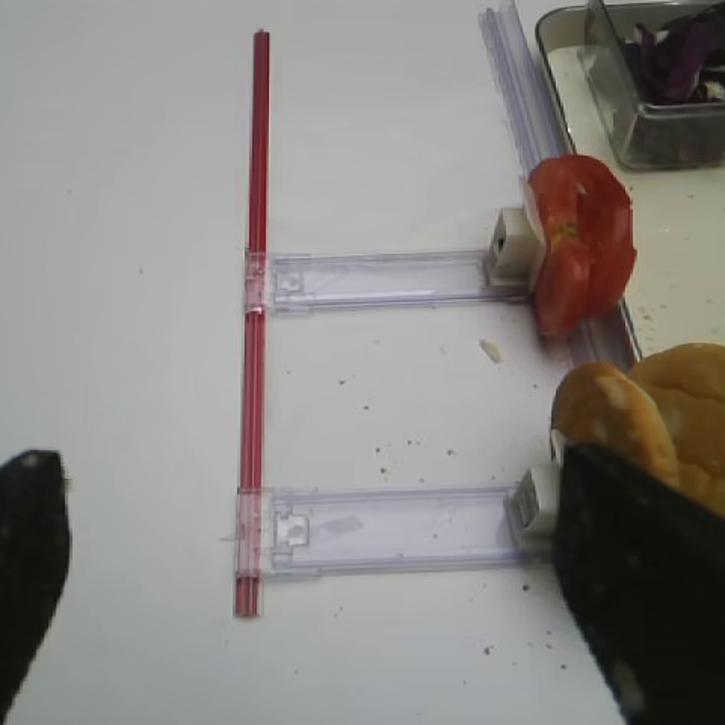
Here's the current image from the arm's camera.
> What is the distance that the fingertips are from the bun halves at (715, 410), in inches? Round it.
8 in
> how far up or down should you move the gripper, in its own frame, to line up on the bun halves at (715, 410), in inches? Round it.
down 2 in
